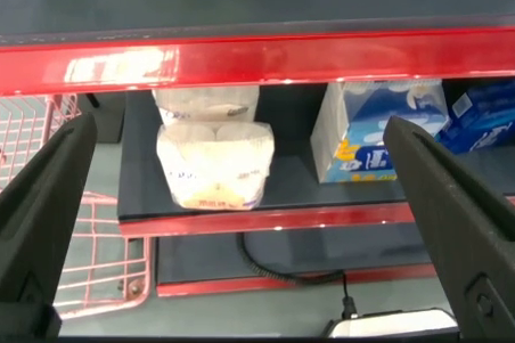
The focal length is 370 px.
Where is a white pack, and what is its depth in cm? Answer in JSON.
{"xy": [217, 154], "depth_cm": 51.4}
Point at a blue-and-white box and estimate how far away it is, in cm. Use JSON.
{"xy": [360, 104], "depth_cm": 48.9}
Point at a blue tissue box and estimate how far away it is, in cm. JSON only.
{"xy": [495, 108], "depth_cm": 54.0}
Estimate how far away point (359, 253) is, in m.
1.004
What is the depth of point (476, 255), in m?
0.080
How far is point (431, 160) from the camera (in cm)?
10.0
